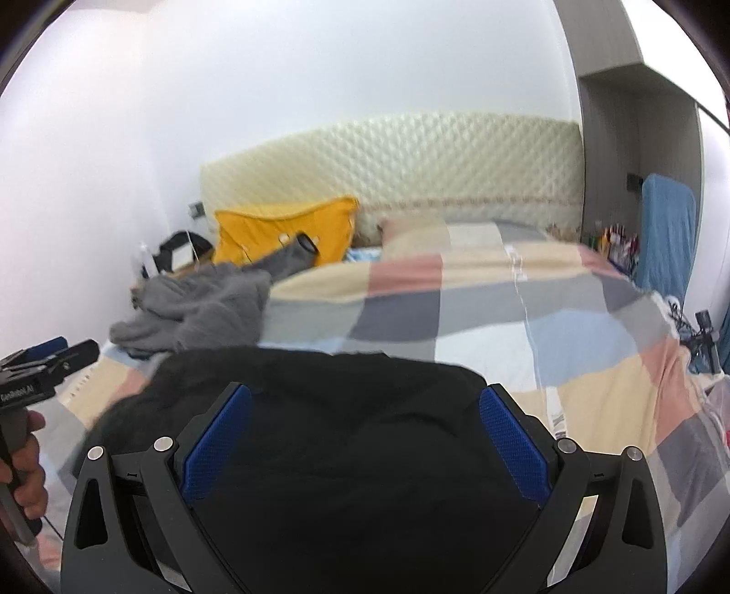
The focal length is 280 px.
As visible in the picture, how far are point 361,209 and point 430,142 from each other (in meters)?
0.376

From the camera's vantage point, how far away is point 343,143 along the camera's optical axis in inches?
37.26

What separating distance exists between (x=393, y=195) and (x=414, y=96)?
0.428 meters

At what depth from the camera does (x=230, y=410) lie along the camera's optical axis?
0.298 ft

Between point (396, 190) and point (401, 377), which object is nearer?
point (401, 377)

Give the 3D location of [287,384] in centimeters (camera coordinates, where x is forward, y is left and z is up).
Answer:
(26.2, 7.5, -7.9)

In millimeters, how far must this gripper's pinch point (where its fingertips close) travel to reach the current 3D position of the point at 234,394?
60

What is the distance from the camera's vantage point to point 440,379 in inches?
11.21

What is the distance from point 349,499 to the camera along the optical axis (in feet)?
0.552

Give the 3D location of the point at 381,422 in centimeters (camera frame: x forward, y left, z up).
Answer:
(23.2, -1.6, -10.4)

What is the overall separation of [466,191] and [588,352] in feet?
2.462

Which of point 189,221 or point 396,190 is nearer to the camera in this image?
point 396,190

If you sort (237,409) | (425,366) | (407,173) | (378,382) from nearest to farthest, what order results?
(237,409) → (378,382) → (425,366) → (407,173)

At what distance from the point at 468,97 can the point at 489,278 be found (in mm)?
766

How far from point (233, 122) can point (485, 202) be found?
3.849 ft

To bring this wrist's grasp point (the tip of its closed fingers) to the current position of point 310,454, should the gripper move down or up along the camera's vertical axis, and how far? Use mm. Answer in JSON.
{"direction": "down", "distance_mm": 85}

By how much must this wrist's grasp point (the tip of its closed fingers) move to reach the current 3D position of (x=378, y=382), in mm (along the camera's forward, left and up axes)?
(138, -14, -40)

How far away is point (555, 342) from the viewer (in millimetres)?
423

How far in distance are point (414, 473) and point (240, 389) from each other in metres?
0.153

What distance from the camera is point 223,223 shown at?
41.63 inches

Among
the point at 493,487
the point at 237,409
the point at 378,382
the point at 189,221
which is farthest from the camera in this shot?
the point at 189,221

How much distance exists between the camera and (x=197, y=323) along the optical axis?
0.536 metres

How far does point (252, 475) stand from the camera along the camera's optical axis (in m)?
0.184

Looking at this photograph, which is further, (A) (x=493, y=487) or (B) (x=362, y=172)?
(B) (x=362, y=172)

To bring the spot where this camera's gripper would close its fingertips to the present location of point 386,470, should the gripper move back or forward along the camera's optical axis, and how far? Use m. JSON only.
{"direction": "forward", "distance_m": 0.058}

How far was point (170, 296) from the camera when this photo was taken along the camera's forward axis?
2.274 ft

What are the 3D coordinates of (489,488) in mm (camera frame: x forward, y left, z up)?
(168, -99, -143)
